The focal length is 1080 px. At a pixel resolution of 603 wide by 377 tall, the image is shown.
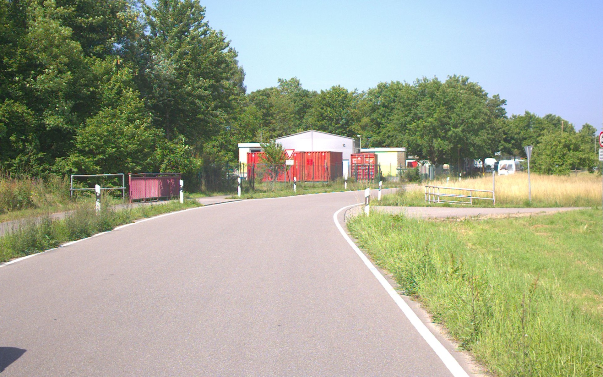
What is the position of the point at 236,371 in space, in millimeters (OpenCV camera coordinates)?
(-468, 1386, 8053)

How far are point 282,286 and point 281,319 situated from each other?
10.1ft

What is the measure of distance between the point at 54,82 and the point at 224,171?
18.9 m

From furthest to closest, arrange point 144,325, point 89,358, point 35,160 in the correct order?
1. point 35,160
2. point 144,325
3. point 89,358

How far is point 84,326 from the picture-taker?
1024 centimetres

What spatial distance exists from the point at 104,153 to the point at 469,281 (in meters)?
36.1

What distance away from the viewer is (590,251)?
81.7ft

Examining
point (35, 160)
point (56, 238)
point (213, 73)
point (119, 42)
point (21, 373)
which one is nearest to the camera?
point (21, 373)

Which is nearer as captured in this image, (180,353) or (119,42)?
(180,353)

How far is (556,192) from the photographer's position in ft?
187

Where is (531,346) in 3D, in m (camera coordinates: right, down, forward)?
(1.70, 1.17, 7.85)

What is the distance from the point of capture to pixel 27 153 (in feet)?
150

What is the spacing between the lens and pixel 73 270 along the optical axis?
1616cm

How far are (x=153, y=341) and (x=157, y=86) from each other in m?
50.5

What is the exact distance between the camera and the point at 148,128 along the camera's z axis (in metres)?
47.7

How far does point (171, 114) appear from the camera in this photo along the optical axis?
203 ft

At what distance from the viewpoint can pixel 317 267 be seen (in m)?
16.6

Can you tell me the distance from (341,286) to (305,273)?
1.87 m

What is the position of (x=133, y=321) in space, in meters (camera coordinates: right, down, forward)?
(-1.63, 1.34, 10.57)

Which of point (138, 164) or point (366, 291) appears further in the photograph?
point (138, 164)

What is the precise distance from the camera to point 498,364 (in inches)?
313

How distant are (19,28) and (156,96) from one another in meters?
11.4

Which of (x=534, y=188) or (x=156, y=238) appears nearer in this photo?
(x=156, y=238)
